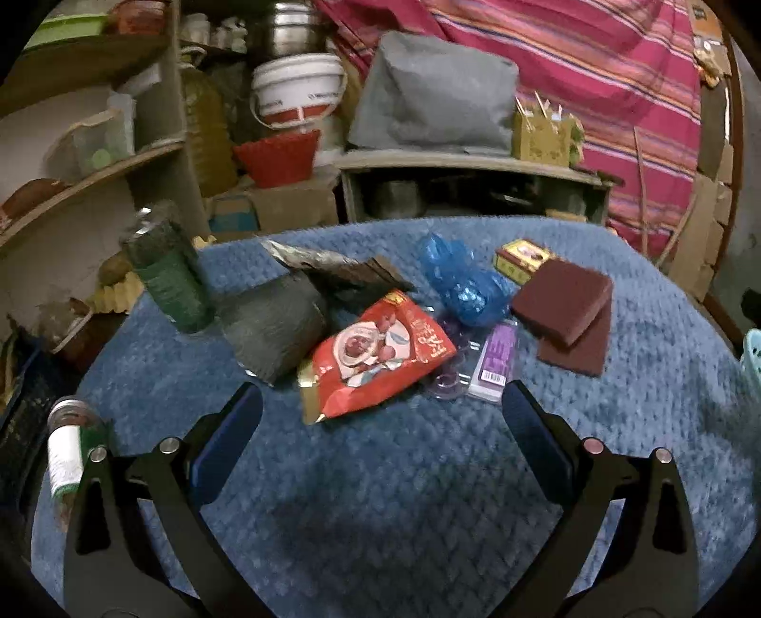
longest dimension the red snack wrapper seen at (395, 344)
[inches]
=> 4.0 inches
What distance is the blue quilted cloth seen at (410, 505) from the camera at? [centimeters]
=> 12.5 centimeters
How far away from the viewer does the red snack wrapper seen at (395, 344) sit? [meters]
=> 0.184 meters
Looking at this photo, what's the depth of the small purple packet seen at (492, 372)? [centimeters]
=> 17.9 centimeters
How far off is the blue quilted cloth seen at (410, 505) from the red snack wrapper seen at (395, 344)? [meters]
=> 0.098 meters
